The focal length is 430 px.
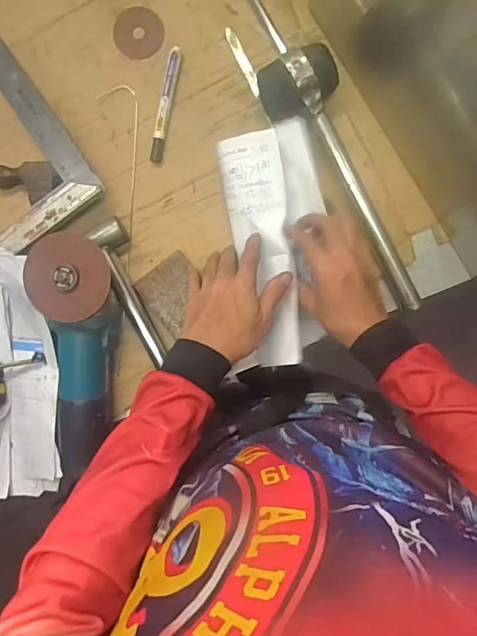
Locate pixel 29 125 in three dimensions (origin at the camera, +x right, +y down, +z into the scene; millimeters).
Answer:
(-259, -239, 539)

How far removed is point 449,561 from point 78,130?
0.58 m

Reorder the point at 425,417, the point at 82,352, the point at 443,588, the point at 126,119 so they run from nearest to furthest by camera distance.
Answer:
the point at 443,588
the point at 425,417
the point at 82,352
the point at 126,119

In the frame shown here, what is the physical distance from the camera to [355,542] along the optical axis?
0.22 meters

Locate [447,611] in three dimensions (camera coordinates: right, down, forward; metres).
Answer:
(0.083, 0.116, 0.171)

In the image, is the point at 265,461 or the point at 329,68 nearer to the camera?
the point at 265,461

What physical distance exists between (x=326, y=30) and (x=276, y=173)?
212 mm

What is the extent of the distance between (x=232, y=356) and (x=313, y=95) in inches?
12.54

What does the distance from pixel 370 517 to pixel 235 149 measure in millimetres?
412

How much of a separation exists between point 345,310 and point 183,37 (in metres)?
0.41

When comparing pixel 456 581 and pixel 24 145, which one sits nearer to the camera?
pixel 456 581

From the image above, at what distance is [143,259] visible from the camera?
1.841 feet

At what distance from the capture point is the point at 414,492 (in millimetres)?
325

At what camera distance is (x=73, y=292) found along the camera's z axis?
47.1cm

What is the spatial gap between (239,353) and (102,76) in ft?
1.33

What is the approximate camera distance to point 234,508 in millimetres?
271

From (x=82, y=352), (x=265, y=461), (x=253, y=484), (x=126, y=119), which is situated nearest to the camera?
(x=253, y=484)

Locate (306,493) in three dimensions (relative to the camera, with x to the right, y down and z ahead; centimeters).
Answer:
(4.1, 10.6, 26.2)

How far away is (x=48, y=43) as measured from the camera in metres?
0.55

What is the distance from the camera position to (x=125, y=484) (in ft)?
1.11

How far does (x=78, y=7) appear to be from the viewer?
1.809 feet

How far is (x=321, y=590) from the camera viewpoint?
19.1 cm

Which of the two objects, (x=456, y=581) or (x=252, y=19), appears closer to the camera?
(x=456, y=581)
